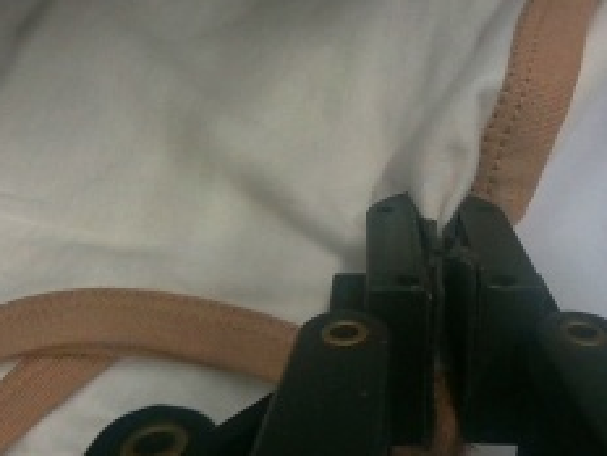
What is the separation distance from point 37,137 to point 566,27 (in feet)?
0.37

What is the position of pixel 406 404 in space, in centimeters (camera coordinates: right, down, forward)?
(1.4, 2.4, 7.7)

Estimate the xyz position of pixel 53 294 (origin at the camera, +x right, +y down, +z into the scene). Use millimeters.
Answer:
(-44, 12, 107)

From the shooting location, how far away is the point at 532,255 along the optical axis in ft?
0.32

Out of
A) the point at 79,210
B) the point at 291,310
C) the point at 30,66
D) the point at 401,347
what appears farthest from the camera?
the point at 30,66

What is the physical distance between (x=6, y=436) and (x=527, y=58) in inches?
4.40

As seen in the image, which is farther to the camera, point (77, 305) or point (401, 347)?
point (77, 305)

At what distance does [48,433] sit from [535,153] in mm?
96

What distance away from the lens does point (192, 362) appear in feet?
0.32

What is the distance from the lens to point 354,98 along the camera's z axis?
11.4 centimetres

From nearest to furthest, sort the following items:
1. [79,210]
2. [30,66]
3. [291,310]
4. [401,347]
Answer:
[401,347] < [291,310] < [79,210] < [30,66]

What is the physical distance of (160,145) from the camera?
4.80 inches

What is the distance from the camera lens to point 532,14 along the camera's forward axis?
0.11 m

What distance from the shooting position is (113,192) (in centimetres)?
11.8

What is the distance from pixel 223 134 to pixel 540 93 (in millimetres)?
62

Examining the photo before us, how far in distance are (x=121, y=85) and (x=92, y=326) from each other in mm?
59

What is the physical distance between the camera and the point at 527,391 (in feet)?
0.23

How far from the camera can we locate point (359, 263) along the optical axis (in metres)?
0.10

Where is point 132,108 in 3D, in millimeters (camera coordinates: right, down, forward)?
(-37, -26, 130)

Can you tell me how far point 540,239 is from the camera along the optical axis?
101 millimetres

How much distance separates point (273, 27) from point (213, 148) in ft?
0.12

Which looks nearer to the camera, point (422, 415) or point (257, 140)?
point (422, 415)

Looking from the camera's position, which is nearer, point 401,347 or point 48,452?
point 401,347
